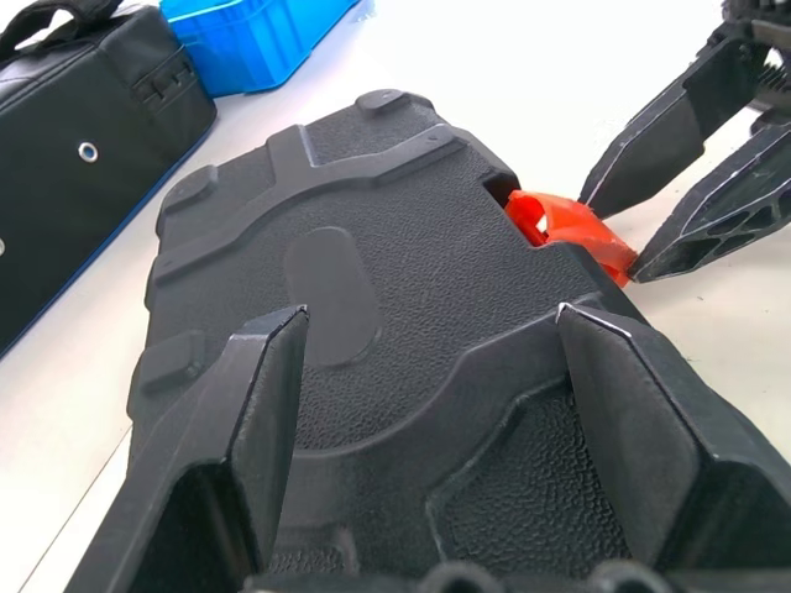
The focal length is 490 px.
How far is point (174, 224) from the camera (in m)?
0.22
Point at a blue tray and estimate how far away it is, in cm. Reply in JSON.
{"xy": [260, 38], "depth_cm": 44.0}
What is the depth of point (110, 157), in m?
0.35
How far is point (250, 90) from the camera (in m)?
0.46
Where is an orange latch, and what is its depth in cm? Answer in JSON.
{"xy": [562, 227], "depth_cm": 14.4}
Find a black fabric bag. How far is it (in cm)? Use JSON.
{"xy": [73, 122], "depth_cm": 32.7}
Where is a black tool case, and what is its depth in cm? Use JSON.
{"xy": [370, 310], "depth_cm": 13.4}
